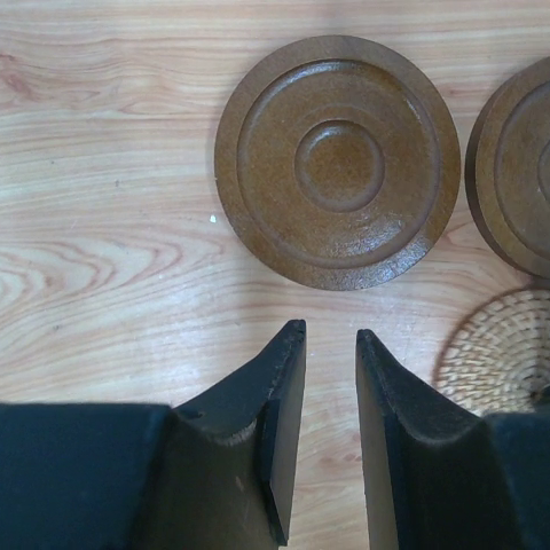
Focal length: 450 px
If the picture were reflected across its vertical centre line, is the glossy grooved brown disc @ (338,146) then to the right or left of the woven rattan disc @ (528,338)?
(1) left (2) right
2

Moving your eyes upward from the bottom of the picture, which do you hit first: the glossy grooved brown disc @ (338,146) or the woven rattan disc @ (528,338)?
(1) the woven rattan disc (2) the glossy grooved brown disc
1

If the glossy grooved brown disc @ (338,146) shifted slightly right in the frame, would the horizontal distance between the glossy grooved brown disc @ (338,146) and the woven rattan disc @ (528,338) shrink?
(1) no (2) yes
2

